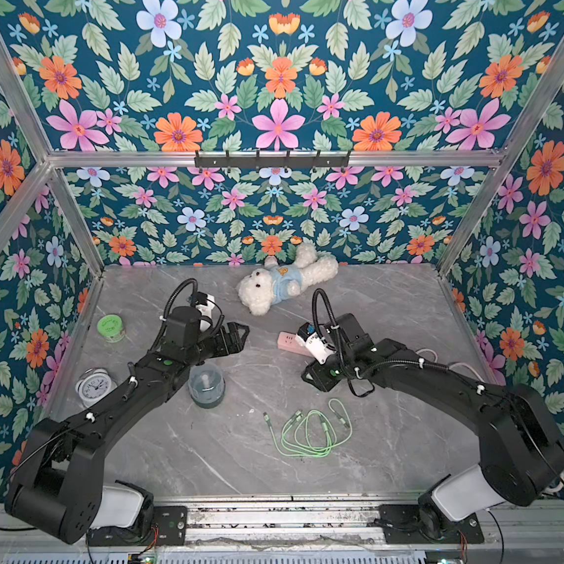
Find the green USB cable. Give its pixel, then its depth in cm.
(311, 434), 87.7 cm
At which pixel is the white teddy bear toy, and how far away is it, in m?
(259, 288), 1.061 m
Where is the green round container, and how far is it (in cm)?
(110, 326), 102.0 cm
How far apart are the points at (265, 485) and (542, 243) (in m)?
0.855
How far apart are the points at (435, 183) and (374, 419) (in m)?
0.673
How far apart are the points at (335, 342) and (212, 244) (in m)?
0.619
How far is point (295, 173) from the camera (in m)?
1.007
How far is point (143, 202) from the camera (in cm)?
107.3
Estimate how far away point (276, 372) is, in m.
0.984
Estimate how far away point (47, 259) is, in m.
0.999
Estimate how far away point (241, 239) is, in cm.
118.2
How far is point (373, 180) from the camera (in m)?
1.021
